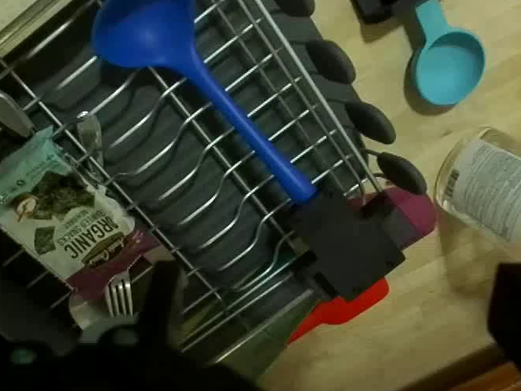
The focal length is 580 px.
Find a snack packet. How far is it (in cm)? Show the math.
Location: (55, 212)
Edges: (5, 158), (115, 274)
Span in the image = sqrt((115 - 5)^2 + (274 - 158)^2) = 160 px
Physical span: about 13.3 cm
Depth = focal length * physical span / span in the image = 580 * 13.3 / 160 = 48.2 cm
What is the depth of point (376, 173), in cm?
53.9
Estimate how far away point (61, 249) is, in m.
0.487
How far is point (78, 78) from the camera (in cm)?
48.4
